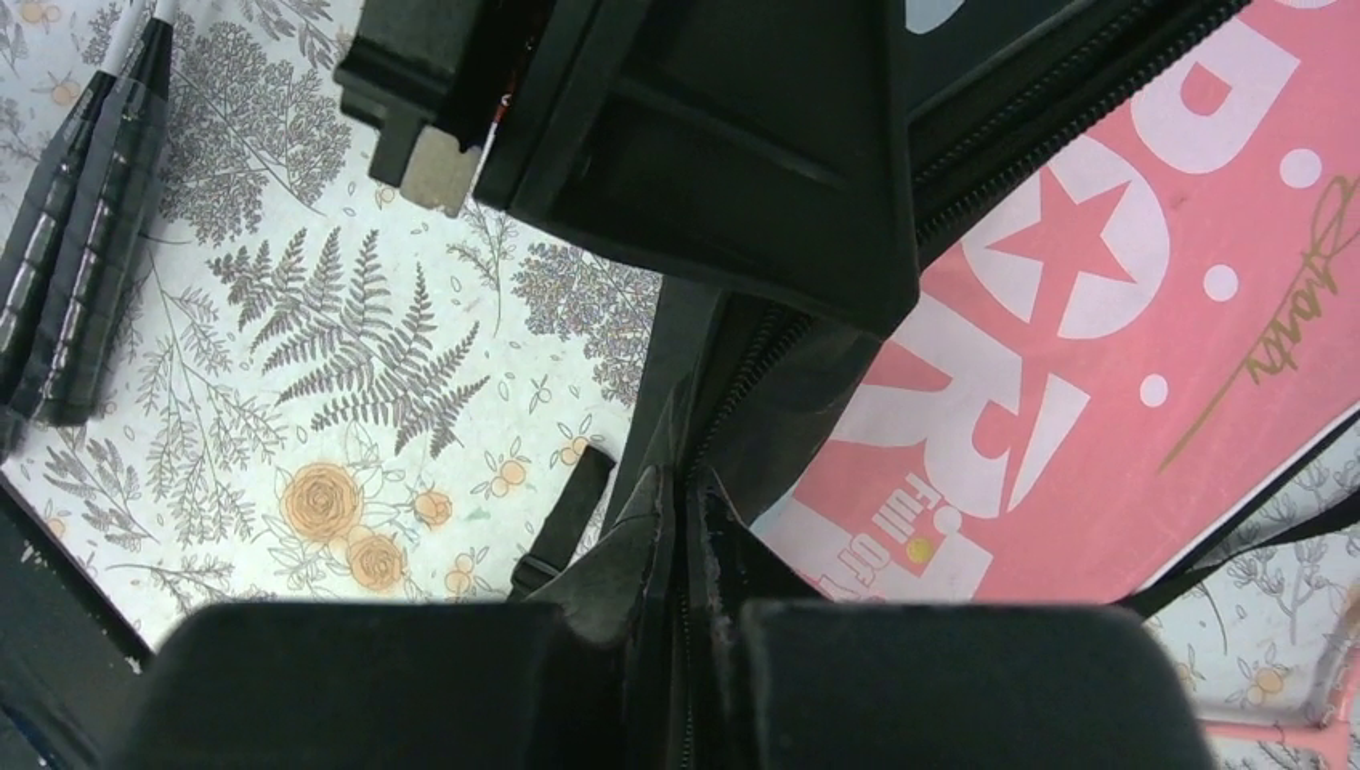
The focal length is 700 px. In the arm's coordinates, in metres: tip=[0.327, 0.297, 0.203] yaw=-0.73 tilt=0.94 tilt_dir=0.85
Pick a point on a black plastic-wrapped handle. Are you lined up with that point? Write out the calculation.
Black plastic-wrapped handle: at (116, 191)
Spot straight below the gripper: (694, 456)
Offset right in the picture ≈ -0.273 m
Offset up in the picture ≈ 0.126 m
Picture right, in the arm's axes = (cos(yaw), sin(yaw)) = (cos(-0.73), sin(-0.73)) = (0.745, -0.667)
Picture up, in the arm's axes = (-sin(yaw), cos(yaw)) = (0.667, 0.745)
Move = offset right × picture right + offset up × picture up = -0.273 × (0.745, -0.667) + 0.126 × (0.667, 0.745) = (-0.119, 0.276) m
New position = tip + move = (0.327, 0.297) + (-0.119, 0.276) = (0.208, 0.573) m
Length of the move = √((-0.119)² + 0.276²) = 0.301 m
Lined up (within 0.02 m)? 0.301 ≥ 0.02, so no
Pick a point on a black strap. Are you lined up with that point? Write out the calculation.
Black strap: at (573, 504)
Spot straight below the gripper: (694, 456)
Offset right in the picture ≈ -0.061 m
Offset up in the picture ≈ -0.024 m
Picture right, in the arm's axes = (cos(yaw), sin(yaw)) = (cos(-0.73), sin(-0.73)) = (0.745, -0.667)
Picture up, in the arm's axes = (-sin(yaw), cos(yaw)) = (0.667, 0.745)
Move = offset right × picture right + offset up × picture up = -0.061 × (0.745, -0.667) + (-0.024) × (0.667, 0.745) = (-0.061, 0.023) m
New position = tip + move = (0.327, 0.297) + (-0.061, 0.023) = (0.266, 0.320) m
Length of the move = √((-0.061)² + 0.023²) = 0.065 m
Lined up (within 0.02 m)? 0.065 ≥ 0.02, so no
